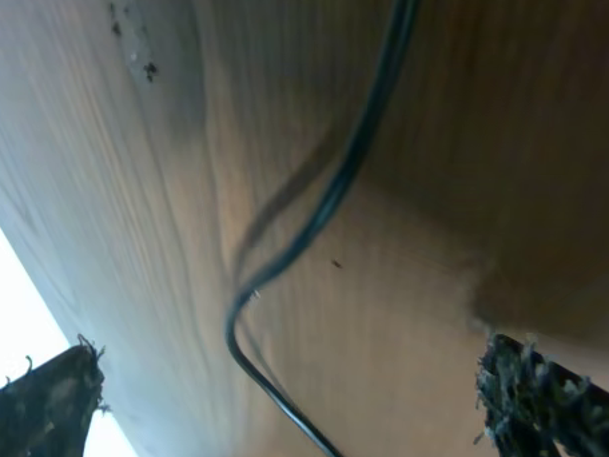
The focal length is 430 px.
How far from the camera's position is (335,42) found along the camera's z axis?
0.299ft

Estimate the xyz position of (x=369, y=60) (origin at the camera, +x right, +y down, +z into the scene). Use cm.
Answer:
(1.3, -3.4, 8.9)

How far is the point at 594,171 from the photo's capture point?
7.6 centimetres

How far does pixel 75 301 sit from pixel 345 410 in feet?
0.939

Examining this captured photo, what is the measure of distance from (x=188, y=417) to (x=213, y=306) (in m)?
0.182

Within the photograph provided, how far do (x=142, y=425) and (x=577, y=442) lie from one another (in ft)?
1.711

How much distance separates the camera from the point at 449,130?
8.7 cm

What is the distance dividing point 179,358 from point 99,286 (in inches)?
3.19

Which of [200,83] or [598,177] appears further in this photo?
[200,83]

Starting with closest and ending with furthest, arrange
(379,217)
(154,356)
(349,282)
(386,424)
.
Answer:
(379,217) < (349,282) < (386,424) < (154,356)

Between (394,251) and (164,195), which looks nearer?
(394,251)

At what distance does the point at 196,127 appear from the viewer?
0.134 m

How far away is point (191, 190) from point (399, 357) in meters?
0.091

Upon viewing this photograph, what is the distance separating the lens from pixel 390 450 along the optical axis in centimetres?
16.9

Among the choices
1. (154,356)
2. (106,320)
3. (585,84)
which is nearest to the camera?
(585,84)

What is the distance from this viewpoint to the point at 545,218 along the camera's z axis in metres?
0.086

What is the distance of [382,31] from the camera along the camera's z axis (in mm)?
84

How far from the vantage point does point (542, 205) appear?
84 millimetres

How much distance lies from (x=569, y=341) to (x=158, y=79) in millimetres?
131

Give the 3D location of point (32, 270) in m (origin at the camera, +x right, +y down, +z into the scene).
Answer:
(-0.267, 0.041, 0.408)

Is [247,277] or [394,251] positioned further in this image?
[247,277]

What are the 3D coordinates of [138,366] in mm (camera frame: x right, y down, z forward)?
(-137, 113, 346)

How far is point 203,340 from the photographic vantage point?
22.6 cm
